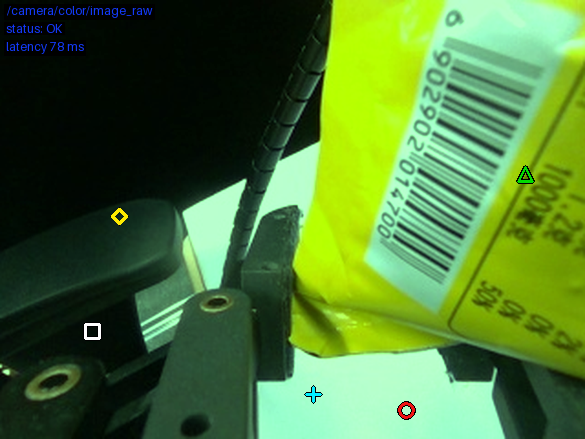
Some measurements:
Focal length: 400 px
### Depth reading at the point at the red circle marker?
198 mm

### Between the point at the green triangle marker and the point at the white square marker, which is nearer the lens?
The point at the green triangle marker

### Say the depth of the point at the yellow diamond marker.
298 mm

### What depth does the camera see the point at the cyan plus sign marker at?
222 mm

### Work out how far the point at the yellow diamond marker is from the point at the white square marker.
87 mm

